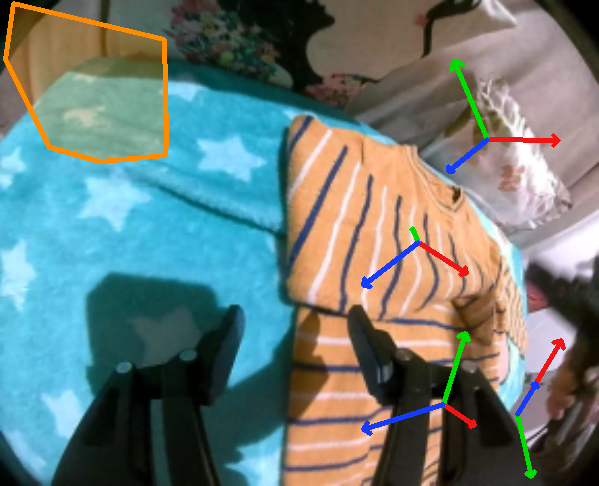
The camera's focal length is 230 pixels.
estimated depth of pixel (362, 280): 15.7 cm.
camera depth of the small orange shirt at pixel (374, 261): 16.7 cm.
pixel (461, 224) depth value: 29.4 cm.
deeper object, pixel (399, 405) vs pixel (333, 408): Pixel (333, 408).
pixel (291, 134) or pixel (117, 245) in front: Pixel (117, 245).
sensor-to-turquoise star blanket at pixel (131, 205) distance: 12.4 cm.
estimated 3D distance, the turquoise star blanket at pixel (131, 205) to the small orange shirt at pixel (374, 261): 17.9 cm.
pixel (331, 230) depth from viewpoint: 15.7 cm.
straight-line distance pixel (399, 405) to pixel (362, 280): 11.1 cm.
